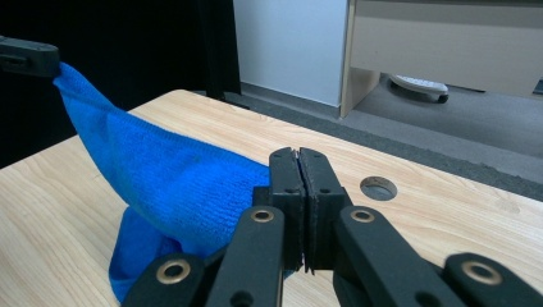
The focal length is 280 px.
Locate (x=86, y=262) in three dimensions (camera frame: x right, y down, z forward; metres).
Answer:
(-0.217, 0.129, 0.325)

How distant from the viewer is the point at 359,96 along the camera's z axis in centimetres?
176.4

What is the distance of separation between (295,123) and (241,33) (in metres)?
0.695

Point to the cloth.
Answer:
[173,173]

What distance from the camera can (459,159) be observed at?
1306 mm

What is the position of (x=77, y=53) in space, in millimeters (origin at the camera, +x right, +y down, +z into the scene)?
(-820, -425, 1171)

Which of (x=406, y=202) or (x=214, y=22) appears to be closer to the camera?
(x=406, y=202)

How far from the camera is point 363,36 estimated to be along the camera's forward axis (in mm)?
1389

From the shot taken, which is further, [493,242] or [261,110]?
[261,110]

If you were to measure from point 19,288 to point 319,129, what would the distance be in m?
1.419

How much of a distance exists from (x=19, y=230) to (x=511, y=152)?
1.770 metres

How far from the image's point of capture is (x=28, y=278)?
31.3 centimetres

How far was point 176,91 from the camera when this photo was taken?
27.77 inches

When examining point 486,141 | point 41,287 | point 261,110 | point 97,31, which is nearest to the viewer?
point 41,287

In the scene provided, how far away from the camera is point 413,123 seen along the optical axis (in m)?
1.573

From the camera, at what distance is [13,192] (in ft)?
1.425

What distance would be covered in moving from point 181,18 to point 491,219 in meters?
1.609

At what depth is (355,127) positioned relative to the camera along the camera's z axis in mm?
1582
